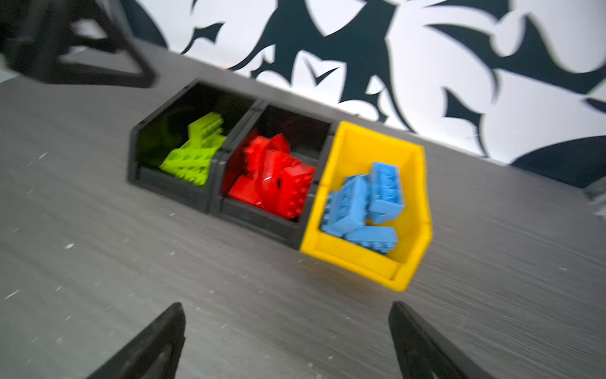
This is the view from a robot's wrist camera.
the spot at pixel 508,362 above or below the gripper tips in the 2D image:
below
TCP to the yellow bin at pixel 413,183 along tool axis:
173mm
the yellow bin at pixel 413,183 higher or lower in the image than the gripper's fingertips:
higher
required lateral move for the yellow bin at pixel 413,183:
right
